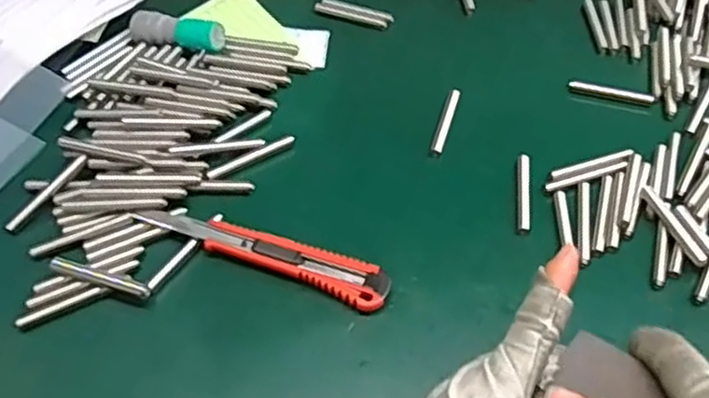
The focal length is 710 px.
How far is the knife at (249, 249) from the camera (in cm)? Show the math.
Edge pixels: (137, 211), (381, 307)
Actual span across the view ≈ 14.9 cm
Span in pixels = √((381 - 137)² + (307 - 211)²) = 262 px
Distance = focal length × actual span / span in pixels = 710 × 14.9 / 262 = 40.4 cm
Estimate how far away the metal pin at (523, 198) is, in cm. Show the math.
Edge pixels: (523, 154), (523, 233)
Actual span across the view ≈ 4.9 cm
Span in pixels = 233 - 154 = 79 px
Distance = focal length × actual span / span in pixels = 710 × 4.9 / 79 = 44.0 cm
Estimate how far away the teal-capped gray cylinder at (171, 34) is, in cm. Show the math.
Edge pixels: (129, 24), (225, 40)
Actual span across the view ≈ 7.0 cm
Span in pixels = √((225 - 129)² + (40 - 24)²) = 97 px
Distance = focal length × actual span / span in pixels = 710 × 7.0 / 97 = 51.2 cm
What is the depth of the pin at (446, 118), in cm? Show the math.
Edge pixels: (456, 88), (434, 156)
Actual span across the view ≈ 4.8 cm
Span in pixels = √((456 - 434)² + (156 - 88)²) = 71 px
Distance = focal length × actual span / span in pixels = 710 × 4.8 / 71 = 48.0 cm
